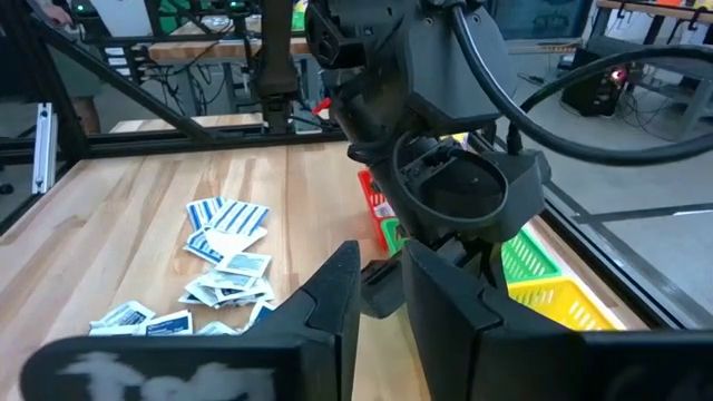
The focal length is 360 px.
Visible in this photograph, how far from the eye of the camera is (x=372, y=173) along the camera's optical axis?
26.0 centimetres

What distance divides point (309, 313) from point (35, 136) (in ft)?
2.607

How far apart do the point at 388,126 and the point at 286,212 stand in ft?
1.086

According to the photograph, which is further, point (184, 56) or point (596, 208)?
point (596, 208)

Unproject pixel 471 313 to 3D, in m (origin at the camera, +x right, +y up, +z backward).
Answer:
(0.022, -0.021, -0.067)

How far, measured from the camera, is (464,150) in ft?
0.774

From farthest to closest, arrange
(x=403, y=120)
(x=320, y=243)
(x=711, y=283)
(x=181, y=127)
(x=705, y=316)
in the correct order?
(x=711, y=283), (x=705, y=316), (x=181, y=127), (x=320, y=243), (x=403, y=120)

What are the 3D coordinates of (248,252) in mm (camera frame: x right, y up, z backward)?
(-131, -67, -448)

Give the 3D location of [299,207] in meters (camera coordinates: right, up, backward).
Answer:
(-0.082, -0.014, -0.527)

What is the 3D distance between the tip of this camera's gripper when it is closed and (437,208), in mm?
129

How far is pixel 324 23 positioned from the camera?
0.225 m

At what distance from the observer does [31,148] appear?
2.109ft

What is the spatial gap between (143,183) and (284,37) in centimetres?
32.8

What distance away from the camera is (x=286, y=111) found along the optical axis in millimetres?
687

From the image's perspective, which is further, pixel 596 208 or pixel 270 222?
pixel 596 208

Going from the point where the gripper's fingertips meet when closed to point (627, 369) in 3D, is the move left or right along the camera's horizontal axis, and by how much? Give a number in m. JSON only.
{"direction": "right", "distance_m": 0.017}

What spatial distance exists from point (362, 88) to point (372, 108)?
0.057 ft

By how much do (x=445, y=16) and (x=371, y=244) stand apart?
1.051 ft

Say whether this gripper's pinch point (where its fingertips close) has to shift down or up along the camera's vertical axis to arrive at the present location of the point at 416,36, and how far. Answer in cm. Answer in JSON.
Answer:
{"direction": "up", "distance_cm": 9.5}

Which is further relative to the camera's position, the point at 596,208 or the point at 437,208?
the point at 596,208

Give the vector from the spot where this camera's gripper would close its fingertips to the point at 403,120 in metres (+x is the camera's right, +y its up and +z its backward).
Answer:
(0.016, 0.061, -0.091)

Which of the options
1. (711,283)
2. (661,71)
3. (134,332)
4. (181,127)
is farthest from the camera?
(661,71)

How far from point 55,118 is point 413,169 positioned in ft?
2.168

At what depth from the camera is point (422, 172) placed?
240mm

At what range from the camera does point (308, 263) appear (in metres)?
0.431

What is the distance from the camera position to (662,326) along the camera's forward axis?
34.2cm

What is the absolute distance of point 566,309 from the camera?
0.332 meters
